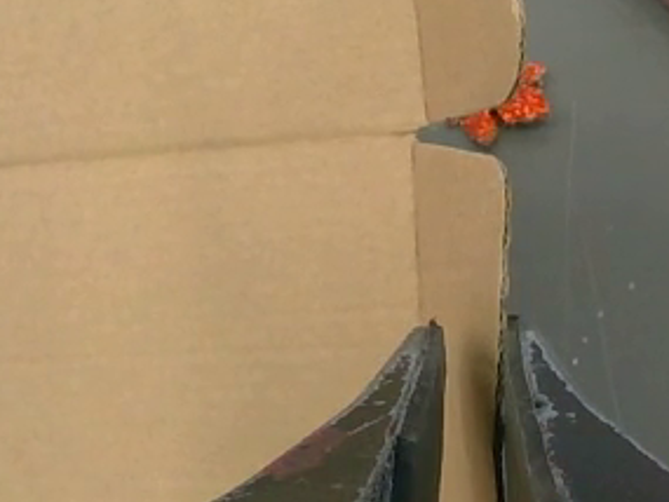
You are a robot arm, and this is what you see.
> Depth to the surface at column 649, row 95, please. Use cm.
Roughly 36.7 cm
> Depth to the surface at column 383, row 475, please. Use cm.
Roughly 8.9 cm
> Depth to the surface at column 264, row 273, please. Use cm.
Roughly 20.7 cm
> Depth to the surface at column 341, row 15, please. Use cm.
Roughly 19.5 cm
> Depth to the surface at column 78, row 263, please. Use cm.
Roughly 22.4 cm
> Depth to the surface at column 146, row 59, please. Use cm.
Roughly 21.2 cm
